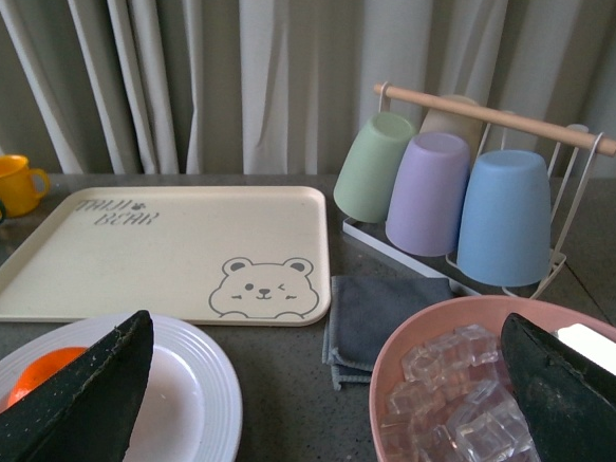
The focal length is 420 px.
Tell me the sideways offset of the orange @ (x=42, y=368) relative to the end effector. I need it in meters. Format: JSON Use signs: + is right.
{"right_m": -0.187}

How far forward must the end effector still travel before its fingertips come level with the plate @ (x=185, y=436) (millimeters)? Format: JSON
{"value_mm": 119}

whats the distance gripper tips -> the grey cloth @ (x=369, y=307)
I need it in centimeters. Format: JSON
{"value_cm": 32.1}

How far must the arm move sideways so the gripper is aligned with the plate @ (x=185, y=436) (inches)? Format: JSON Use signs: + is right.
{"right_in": -3.5}

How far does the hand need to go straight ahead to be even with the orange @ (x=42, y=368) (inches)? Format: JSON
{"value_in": 5.2}

